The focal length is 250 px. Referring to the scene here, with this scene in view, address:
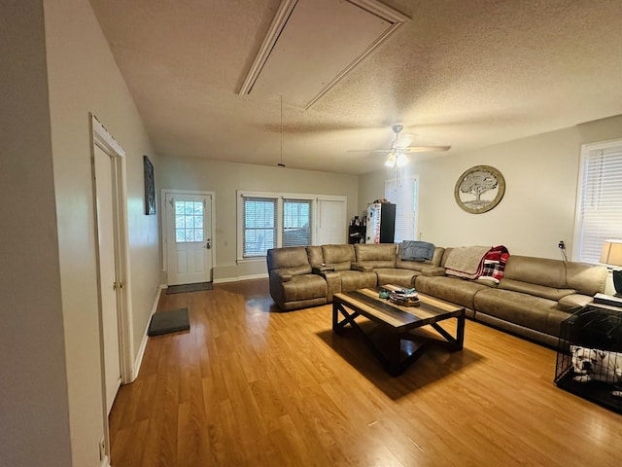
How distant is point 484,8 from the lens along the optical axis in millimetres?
1395

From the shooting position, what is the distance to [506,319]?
10.1ft

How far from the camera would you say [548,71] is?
77.8 inches

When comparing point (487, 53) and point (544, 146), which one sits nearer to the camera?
point (487, 53)

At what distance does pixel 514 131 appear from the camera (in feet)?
11.3

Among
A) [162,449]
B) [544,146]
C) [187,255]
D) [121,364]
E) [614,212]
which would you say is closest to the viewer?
[162,449]

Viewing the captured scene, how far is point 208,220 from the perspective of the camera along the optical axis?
5.43m

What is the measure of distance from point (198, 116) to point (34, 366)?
9.23ft

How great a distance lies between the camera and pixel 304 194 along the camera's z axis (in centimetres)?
637

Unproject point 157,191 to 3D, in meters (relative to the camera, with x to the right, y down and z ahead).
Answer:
(-2.98, -0.82, 4.88)

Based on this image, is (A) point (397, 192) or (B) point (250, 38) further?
(A) point (397, 192)

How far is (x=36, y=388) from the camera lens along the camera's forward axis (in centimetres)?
93

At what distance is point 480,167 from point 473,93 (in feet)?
7.59

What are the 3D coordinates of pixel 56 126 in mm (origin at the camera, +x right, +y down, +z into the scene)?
(-999, -418, 984)

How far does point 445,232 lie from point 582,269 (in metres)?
2.00

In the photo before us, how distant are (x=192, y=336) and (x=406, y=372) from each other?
7.94 ft

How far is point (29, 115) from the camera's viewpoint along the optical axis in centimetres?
90

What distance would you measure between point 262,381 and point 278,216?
427cm

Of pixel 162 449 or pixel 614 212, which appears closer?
pixel 162 449

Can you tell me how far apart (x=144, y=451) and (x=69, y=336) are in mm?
1041

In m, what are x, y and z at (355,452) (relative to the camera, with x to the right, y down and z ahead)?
(0.27, 1.34, 1.53)

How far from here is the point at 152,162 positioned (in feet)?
13.2

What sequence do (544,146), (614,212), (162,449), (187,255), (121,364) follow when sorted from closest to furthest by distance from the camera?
1. (162,449)
2. (121,364)
3. (614,212)
4. (544,146)
5. (187,255)
